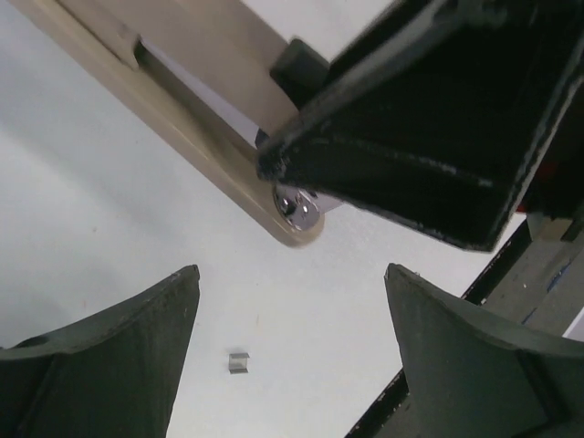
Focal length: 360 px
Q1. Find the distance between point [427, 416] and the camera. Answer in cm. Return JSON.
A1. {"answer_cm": 11.2}

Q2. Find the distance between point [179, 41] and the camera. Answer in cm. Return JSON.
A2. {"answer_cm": 10.6}

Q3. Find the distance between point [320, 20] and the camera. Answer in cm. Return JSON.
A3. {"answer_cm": 27.7}

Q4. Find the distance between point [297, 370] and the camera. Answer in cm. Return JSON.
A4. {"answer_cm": 30.0}

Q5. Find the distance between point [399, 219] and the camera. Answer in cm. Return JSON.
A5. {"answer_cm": 11.4}

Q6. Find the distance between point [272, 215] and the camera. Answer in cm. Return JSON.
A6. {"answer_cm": 15.2}

